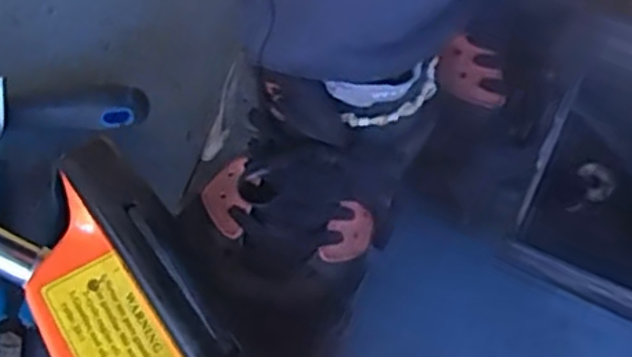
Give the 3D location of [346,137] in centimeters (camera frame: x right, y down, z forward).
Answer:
(1.4, -2.1, 41.4)

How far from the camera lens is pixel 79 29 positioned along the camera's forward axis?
0.537 m

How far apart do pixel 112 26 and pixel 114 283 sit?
0.773 ft

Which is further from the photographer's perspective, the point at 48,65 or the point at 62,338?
the point at 48,65

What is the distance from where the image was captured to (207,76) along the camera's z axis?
530mm

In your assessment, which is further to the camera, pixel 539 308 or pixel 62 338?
pixel 539 308

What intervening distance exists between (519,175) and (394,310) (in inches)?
4.24

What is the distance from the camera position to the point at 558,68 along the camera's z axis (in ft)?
1.505

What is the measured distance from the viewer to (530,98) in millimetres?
462

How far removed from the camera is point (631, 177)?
0.323 metres

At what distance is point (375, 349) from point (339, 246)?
8.3 cm

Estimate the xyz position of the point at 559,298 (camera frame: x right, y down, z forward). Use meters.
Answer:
(0.144, 0.073, 0.504)

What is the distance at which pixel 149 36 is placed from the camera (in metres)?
0.542

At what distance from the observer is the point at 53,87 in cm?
50.7

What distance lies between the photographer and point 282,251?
413 mm

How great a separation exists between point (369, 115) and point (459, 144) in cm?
8.1

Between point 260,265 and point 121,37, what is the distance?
0.725 ft

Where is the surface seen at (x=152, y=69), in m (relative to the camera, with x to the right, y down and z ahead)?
(-0.112, -0.074, 0.528)

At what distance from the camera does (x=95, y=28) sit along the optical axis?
1.769ft

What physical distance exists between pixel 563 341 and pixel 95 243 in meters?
0.284
